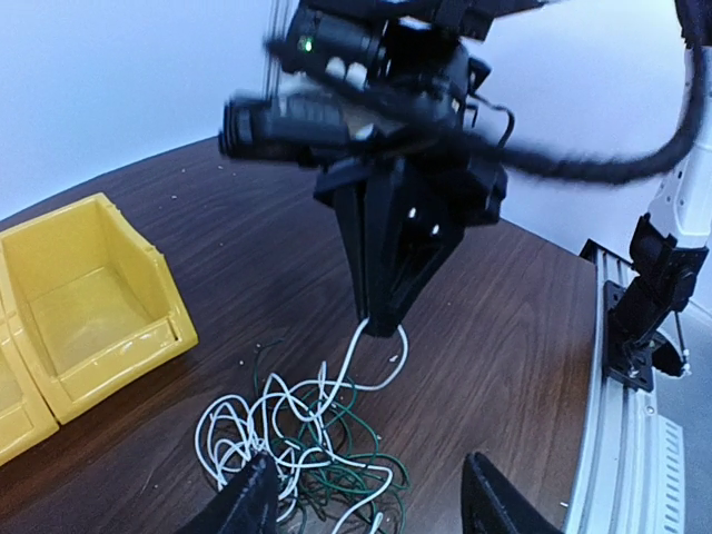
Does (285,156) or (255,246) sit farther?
(255,246)

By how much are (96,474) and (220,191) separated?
1.278 feet

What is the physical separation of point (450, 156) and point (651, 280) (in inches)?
12.02

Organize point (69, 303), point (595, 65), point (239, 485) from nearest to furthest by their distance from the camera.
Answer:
1. point (239, 485)
2. point (69, 303)
3. point (595, 65)

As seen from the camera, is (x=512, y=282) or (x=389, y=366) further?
(x=512, y=282)

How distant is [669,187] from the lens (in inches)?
11.02

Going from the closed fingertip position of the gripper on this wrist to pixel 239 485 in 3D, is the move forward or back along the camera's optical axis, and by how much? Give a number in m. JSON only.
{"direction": "back", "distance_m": 0.020}

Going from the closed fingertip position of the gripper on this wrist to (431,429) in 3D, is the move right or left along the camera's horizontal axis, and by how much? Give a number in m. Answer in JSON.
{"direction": "right", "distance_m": 0.047}

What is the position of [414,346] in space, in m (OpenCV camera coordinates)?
(0.043, 0.061, 0.325)

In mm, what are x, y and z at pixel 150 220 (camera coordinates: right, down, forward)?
(-261, -69, 401)

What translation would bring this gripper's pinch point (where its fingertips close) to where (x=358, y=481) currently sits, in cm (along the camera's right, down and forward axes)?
(-0.6, 7.9, 12.6)

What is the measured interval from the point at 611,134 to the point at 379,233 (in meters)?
0.52

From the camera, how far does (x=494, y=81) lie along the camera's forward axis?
0.53m

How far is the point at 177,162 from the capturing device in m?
0.53

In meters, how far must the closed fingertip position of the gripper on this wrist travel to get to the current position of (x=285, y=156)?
0.13

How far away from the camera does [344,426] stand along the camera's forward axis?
0.825 feet

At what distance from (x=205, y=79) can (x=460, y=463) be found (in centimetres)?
71.4

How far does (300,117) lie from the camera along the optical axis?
149 millimetres

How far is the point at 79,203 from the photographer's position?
272mm

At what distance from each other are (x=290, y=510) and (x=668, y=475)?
0.33m

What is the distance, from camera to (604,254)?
0.56 metres

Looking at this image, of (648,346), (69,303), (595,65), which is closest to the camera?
(69,303)

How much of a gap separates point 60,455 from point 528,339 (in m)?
0.42

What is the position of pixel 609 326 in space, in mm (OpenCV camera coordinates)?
(291, 58, 382)

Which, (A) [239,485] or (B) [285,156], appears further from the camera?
(B) [285,156]

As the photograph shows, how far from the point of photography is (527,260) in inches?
18.98

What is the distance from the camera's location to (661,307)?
324mm
